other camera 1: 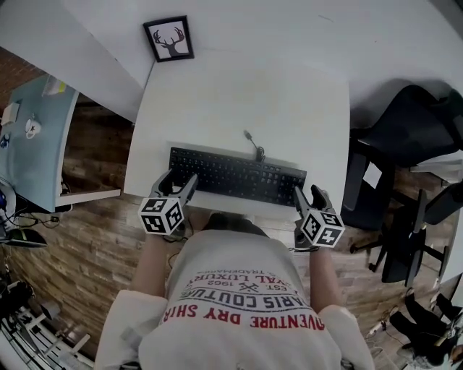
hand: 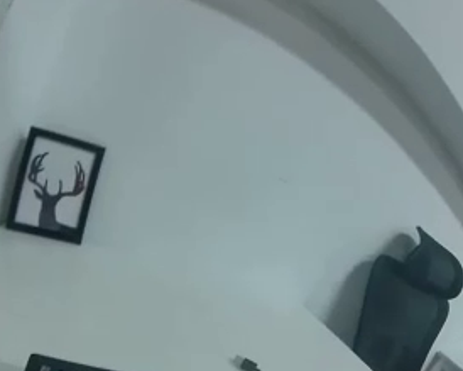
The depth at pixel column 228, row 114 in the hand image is 586 millimeters.
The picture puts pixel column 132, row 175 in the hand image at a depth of 511 millimeters.
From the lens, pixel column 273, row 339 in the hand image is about 383 millimeters away.
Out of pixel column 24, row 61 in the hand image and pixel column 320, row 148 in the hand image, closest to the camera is pixel column 24, row 61 in the hand image.
